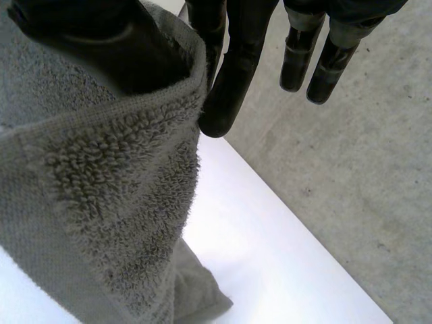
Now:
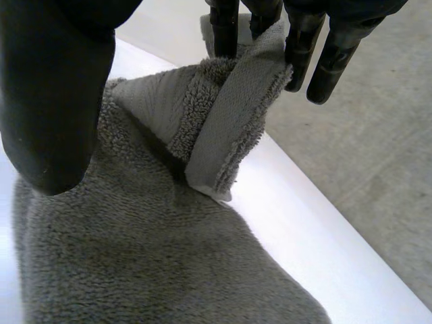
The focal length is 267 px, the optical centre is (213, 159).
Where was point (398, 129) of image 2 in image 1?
[282, 94]
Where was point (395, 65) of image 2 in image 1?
[278, 42]
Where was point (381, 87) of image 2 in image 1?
[270, 60]
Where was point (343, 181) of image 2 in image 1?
[248, 138]
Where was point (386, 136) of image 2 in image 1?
[274, 99]
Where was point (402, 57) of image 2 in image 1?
[283, 35]
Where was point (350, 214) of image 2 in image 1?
[254, 163]
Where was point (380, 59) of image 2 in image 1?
[268, 37]
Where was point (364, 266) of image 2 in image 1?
[254, 197]
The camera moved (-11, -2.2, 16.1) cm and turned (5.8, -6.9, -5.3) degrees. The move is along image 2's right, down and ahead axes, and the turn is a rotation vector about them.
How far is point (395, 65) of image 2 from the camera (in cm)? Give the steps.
Match in image 1: (278, 42)
Lens distortion: small
With the camera's turn undone = (278, 42) rotated by (-5.8, 6.9, 5.3) degrees = (320, 77)
Parallax in x = 320 - 395 = -75 px
Pixels from centre = 320 - 213 = 107 px
Depth = (focal length * move right - pixels from centre * move ahead) / parallax = (267 * (-11) - 107 * 16.1) / (-75) = (-2937 - 1722.7) / (-75) = -4659.7 / (-75) = 62.1 cm
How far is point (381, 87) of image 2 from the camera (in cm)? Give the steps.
Match in image 1: (270, 60)
Lens distortion: small
With the camera's turn undone = (270, 60) rotated by (-5.8, 6.9, 5.3) degrees = (310, 94)
Parallax in x = 310 - 381 = -71 px
Pixels from centre = 310 - 213 = 97 px
Depth = (focal length * move right - pixels from centre * move ahead) / parallax = (267 * (-11) - 97 * 16.1) / (-71) = (-2937 - 1561.7) / (-71) = -4498.7 / (-71) = 63.4 cm
